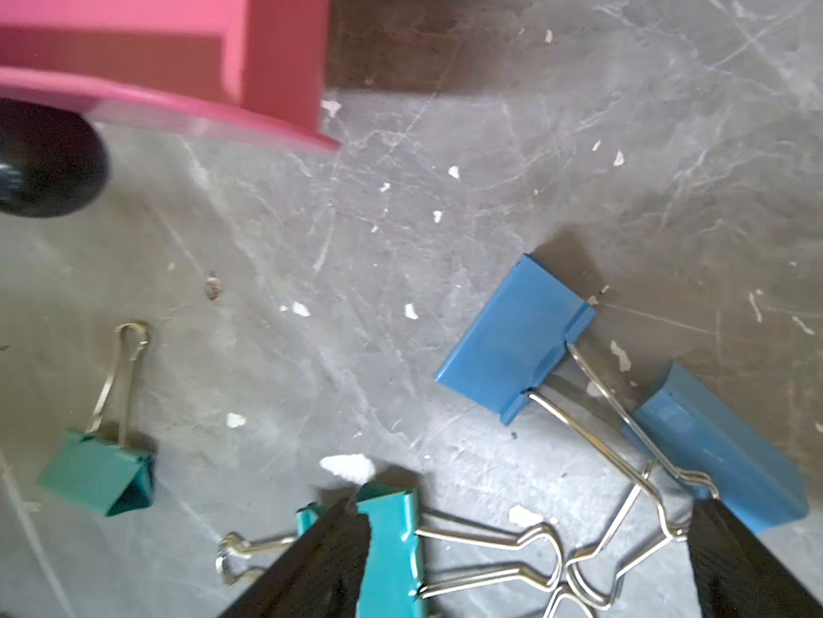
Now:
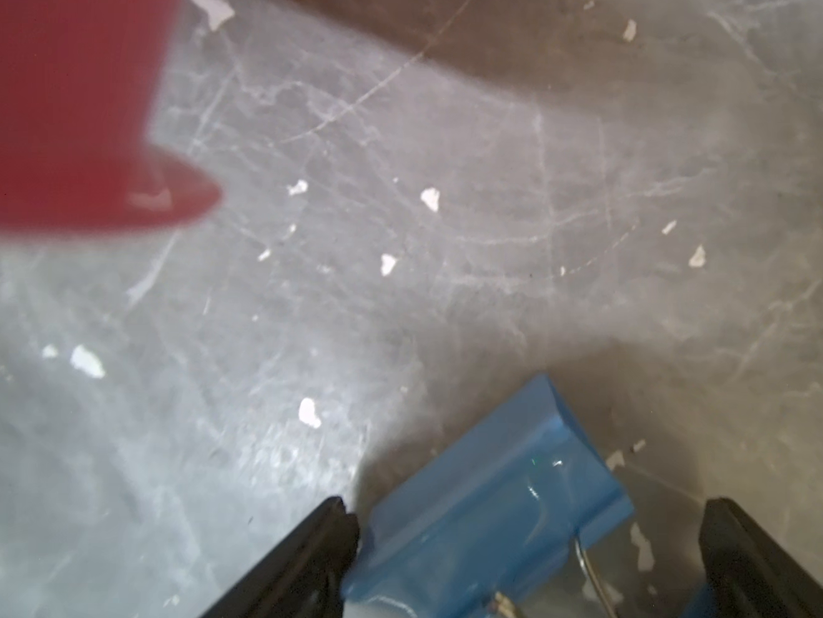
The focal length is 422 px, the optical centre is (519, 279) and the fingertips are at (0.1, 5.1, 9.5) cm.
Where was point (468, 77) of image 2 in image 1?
[462, 97]
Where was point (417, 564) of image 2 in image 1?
[469, 369]
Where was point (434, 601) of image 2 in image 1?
[491, 395]
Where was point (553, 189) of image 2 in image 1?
[521, 145]
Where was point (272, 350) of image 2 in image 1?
[386, 280]
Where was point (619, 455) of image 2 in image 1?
[593, 298]
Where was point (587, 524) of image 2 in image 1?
[570, 329]
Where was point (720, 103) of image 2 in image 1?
[613, 59]
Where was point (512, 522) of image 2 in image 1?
[520, 335]
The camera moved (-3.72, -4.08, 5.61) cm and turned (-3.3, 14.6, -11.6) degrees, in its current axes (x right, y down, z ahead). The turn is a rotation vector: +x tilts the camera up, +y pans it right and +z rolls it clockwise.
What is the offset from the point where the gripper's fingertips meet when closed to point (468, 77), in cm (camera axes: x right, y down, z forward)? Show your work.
In image 1: (462, 97)
Lens distortion: small
Corrected for the turn = (462, 97) rotated by (3.3, -14.6, 11.6) degrees = (389, 36)
Disparity in x = 389 - 468 = -79 px
Pixels from centre = 389 - 519 = -130 px
Depth = (focal length · move right - pixels from centre · move ahead) / disparity = (422 · (-3.72) - (-130) · 5.61) / (-79) = (-1569.84 - (-729.3)) / (-79) = -840.54 / (-79) = 10.6 cm
Right of the camera ≈ -1.3 cm
Down from the camera ≈ -4.7 cm
Offset = (right, down, depth) - fingertips = (-1.3, -4.7, 10.6) - (0.1, 5.1, 9.5) = (-1.4, -9.8, 1.1) cm
Between the fingers? no
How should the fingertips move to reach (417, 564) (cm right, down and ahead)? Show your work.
In image 1: (469, 369)
Lens distortion: small
Corrected for the turn = (469, 369) rotated by (3.3, -14.6, 11.6) degrees = (340, 325)
Disparity in y = 325 - 564 = -239 px
Pixels from centre = 325 - 279 = 46 px
Depth = (focal length · move down - pixels from centre · move ahead) / disparity = (422 · (-4.08) - 46 · 5.61) / (-239) = (-1721.76 - 258.06) / (-239) = -1979.82 / (-239) = 8.3 cm
Right of the camera ≈ -2.0 cm
Down from the camera ≈ 5.2 cm
Offset = (right, down, depth) - fingertips = (-2.0, 5.2, 8.3) - (0.1, 5.1, 9.5) = (-2.1, 0.1, -1.2) cm
Between the fingers? maybe
